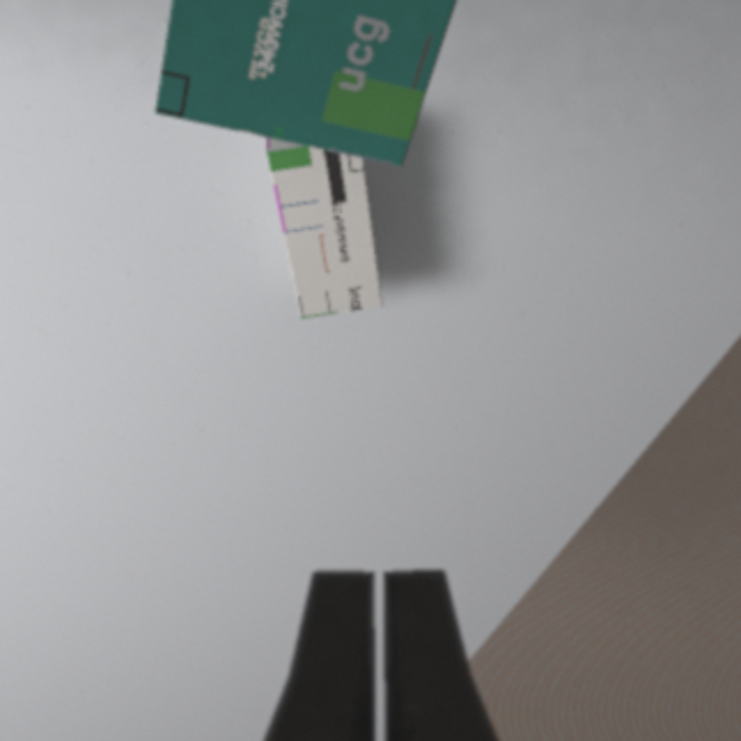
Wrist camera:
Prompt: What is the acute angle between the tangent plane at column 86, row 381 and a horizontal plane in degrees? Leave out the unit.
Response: 0

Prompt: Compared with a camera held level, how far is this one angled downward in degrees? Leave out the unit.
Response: 50

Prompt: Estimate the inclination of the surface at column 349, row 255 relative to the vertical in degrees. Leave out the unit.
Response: 90

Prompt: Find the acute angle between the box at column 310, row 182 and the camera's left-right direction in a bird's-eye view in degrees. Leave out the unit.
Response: 83

